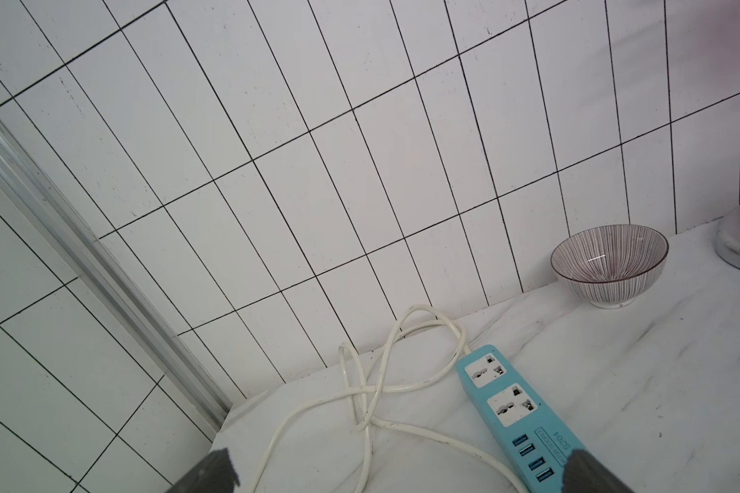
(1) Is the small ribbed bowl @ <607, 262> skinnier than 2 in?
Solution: No.
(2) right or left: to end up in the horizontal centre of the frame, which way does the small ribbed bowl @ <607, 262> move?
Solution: Left.
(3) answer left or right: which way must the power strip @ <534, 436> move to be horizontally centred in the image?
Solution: Left.
